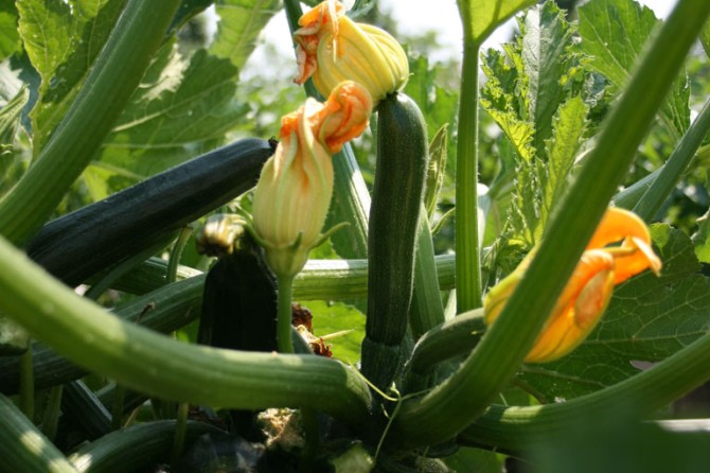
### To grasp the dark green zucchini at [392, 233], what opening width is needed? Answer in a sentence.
The dark green zucchini at [392, 233] measures 3.0 cm across.

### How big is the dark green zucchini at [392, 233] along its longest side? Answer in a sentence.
The estimated length of the dark green zucchini at [392, 233] is 17.9 cm.

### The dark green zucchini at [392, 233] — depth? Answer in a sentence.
The dark green zucchini at [392, 233] is at a depth of 97.7 cm.

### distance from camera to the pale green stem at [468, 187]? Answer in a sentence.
The estimated depth of the pale green stem at [468, 187] from the camera is 101.4 cm.

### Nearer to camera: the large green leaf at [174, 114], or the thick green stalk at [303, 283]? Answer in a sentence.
Of the large green leaf at [174, 114] and the thick green stalk at [303, 283], the camera is closer to the thick green stalk.

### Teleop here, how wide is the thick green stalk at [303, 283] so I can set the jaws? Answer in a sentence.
Measured across, the thick green stalk at [303, 283] comes to 2.5 cm.

